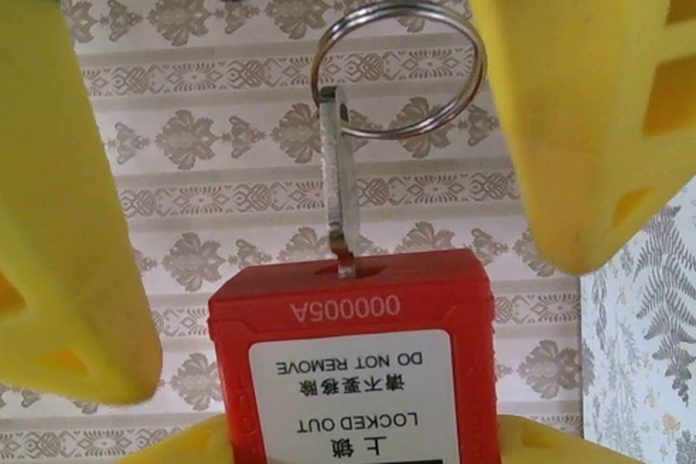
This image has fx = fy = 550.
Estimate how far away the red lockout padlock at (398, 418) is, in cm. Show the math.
True span ≈ 3.6 cm
Edges: (231, 432), (495, 410)
Span in pixels = √((495 - 231)² + (432 - 410)²) = 265 px
Depth = focal length × true span / span in pixels = 550 × 3.6 / 265 = 7.5 cm
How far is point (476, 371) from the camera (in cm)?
7.2
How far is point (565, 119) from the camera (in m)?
0.075
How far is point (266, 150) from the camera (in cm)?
63.3
